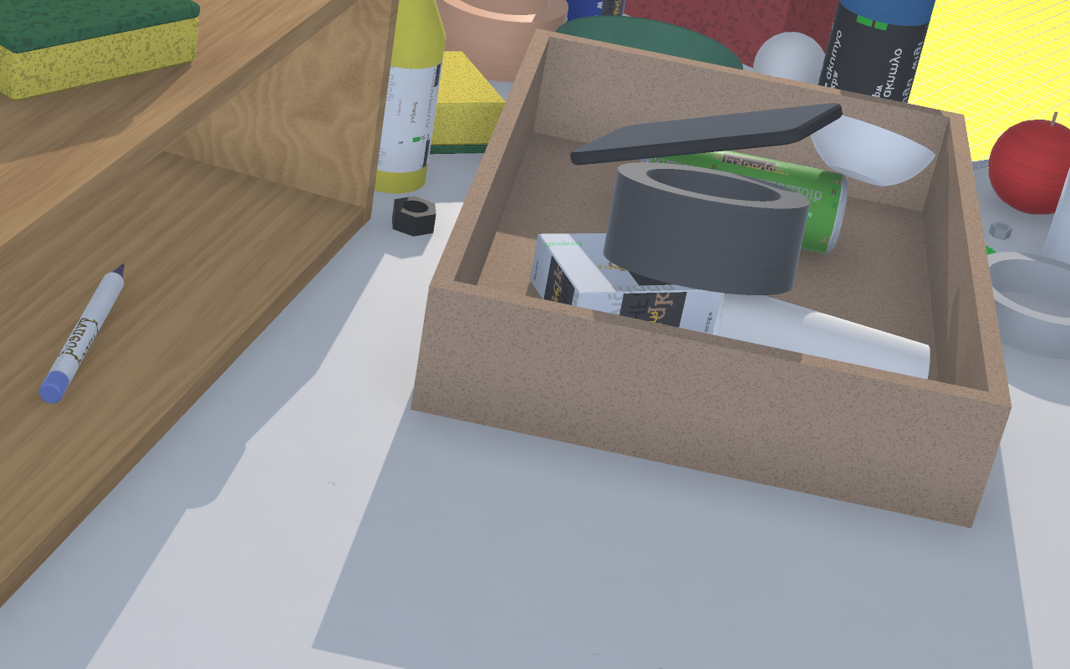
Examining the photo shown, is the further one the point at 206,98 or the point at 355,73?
the point at 355,73

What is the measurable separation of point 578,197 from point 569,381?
30.0 cm

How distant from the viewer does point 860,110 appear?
4.270 ft

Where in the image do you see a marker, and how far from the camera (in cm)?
[82,337], 96.9 cm

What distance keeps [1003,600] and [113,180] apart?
0.47m

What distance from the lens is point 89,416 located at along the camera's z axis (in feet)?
3.05

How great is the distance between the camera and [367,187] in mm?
1167

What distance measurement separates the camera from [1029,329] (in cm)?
116.8

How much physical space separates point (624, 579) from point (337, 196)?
377mm

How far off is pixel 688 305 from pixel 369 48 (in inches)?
9.54

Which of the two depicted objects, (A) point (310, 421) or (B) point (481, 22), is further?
(B) point (481, 22)

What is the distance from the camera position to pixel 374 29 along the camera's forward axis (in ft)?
3.67

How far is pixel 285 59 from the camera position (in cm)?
114.5

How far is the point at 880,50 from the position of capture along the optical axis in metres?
1.35

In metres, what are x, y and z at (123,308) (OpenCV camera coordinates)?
(-0.221, -0.014, 1.022)

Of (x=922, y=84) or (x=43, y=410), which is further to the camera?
(x=922, y=84)

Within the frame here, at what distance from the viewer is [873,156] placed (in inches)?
46.51

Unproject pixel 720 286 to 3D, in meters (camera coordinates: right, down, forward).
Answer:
(0.099, -0.026, 1.012)
